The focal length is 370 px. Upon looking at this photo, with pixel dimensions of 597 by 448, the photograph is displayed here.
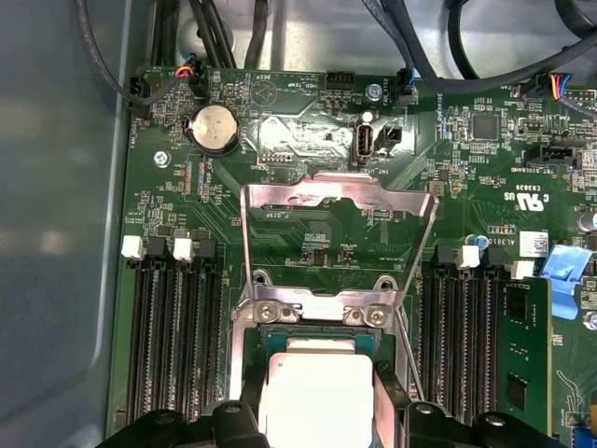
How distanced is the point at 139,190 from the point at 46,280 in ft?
0.191

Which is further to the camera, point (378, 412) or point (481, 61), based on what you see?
point (481, 61)

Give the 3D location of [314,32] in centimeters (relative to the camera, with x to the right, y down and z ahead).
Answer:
(0.9, -9.9, 18.7)

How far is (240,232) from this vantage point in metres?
0.164

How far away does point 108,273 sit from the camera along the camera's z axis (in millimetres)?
157

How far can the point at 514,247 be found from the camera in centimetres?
16.4

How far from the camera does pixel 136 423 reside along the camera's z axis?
0.325 feet

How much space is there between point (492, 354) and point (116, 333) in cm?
16.1

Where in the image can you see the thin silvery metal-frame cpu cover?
(337, 194)

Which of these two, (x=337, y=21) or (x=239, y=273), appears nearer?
(x=239, y=273)

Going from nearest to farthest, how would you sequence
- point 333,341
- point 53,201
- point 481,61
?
1. point 53,201
2. point 333,341
3. point 481,61

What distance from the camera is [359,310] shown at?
15.6 centimetres

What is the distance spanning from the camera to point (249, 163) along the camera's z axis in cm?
16.7

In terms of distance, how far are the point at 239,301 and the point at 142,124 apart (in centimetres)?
9.1

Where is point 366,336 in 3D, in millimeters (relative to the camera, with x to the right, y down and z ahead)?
(29, 46, 155)

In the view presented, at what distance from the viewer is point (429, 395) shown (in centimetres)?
15.7

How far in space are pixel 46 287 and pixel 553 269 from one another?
7.75 inches

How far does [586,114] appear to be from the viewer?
0.169 m
